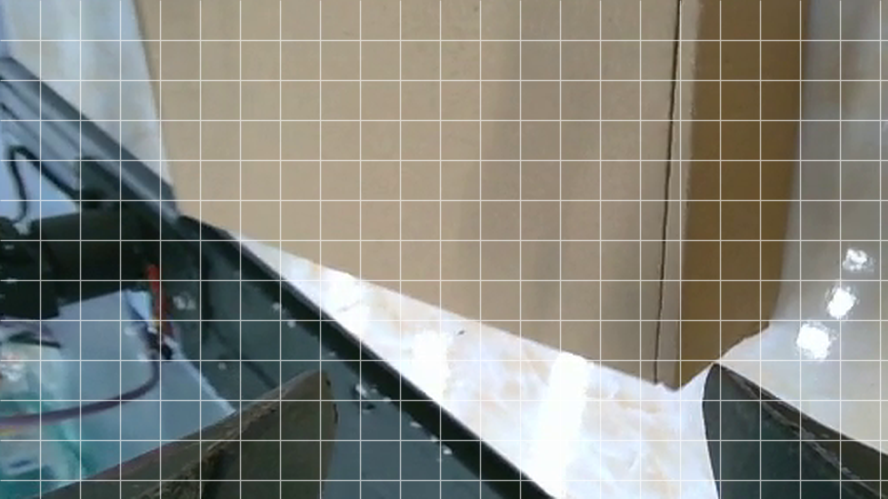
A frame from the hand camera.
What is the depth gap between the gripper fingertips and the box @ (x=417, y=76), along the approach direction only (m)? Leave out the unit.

0.085

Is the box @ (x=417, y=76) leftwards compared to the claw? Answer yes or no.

yes

